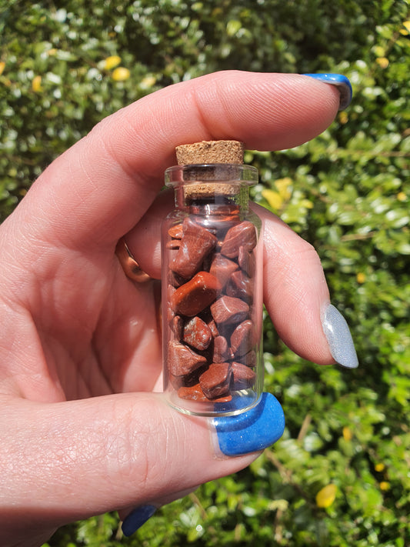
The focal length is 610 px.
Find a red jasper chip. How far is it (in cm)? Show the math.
Location: (192, 248)
Opposite edges: (182, 276), (201, 226)
Size in pixels = √((201 - 182)² + (276 - 226)²) = 53 px
Physical size ≈ 1.0 cm
Depth = focal length × physical size / size in pixels = 610 × 1.0 / 53 = 11.5 cm
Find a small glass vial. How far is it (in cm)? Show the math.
Location: (213, 288)
Opposite edges: (211, 143), (213, 415)
Size in pixels = √((213 - 211)² + (415 - 143)²) = 272 px
Physical size ≈ 5.3 cm
Depth = focal length × physical size / size in pixels = 610 × 5.3 / 272 = 11.9 cm
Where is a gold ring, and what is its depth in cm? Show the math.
Location: (130, 263)
Opposite edges: (117, 243), (142, 282)
Size in pixels = √((142 - 117)² + (282 - 243)²) = 46 px
Physical size ≈ 1.2 cm
Depth = focal length × physical size / size in pixels = 610 × 1.2 / 46 = 15.9 cm
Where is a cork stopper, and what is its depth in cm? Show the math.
Location: (207, 158)
Opposite edges: (186, 197), (229, 141)
Size in pixels = √((229 - 186)² + (197 - 141)²) = 71 px
Physical size ≈ 1.4 cm
Depth = focal length × physical size / size in pixels = 610 × 1.4 / 71 = 12.0 cm
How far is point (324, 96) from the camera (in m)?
0.125
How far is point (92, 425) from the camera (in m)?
0.112
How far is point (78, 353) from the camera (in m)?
0.155
